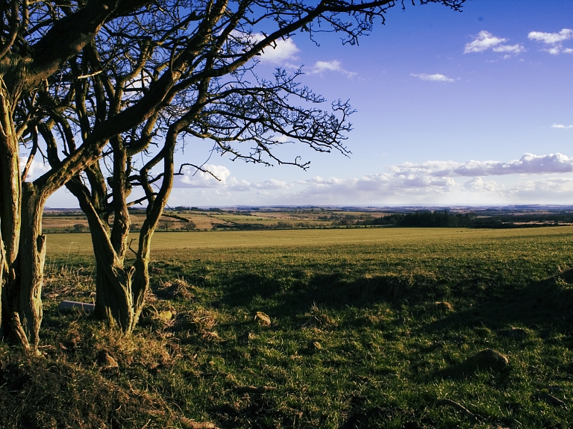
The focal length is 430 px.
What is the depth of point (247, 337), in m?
8.453
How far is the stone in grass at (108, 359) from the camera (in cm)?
632.0
